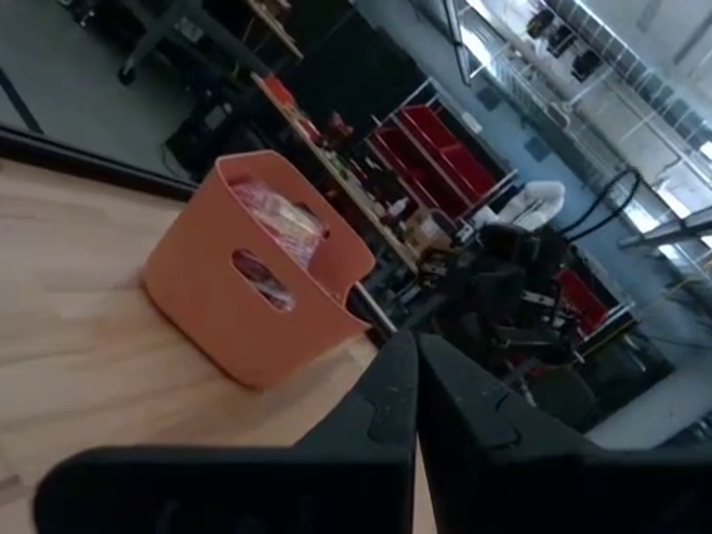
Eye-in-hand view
Prompt: How much distance separates the camera from the cut-out handle at x=260, y=278? Roughly is fine. Use a full sentence.
Response: Seen from the camera, the cut-out handle at x=260, y=278 lies at a depth of 0.4 m.

Prompt: Let me know the depth of point x=30, y=220. Roughly is fine. Use a full sentence.
Response: Point x=30, y=220 sits 0.4 m from the camera.

Prompt: distance camera point x=297, y=58
Roughly is fine. Use a full sentence.
Response: The camera is separated from point x=297, y=58 by 4.7 m.

Prompt: Distance between point x=30, y=220 and point x=419, y=109 please
Roughly is fine. Use a full sentence.
Response: Taking depth into account, point x=30, y=220 and point x=419, y=109 are 4.8 m apart.

Prompt: Depth to point x=686, y=257, please. Roughly is fine. Use a full sentence.
Response: The z-distance from the camera to point x=686, y=257 is 4.4 m.

